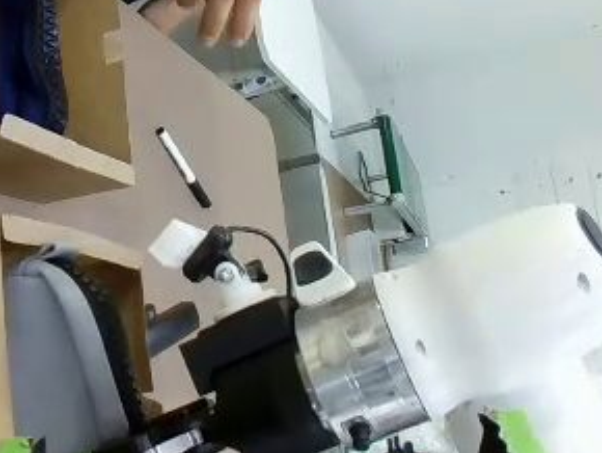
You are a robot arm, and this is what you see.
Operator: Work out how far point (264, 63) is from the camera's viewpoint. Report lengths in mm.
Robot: 1517 millimeters.
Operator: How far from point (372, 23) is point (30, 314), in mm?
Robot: 3106 millimeters.
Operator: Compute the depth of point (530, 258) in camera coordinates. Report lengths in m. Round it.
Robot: 0.38 meters.
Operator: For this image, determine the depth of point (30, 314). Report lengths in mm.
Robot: 434 millimeters.
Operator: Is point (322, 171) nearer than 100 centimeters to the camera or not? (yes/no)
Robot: No.
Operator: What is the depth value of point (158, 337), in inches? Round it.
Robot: 27 inches.
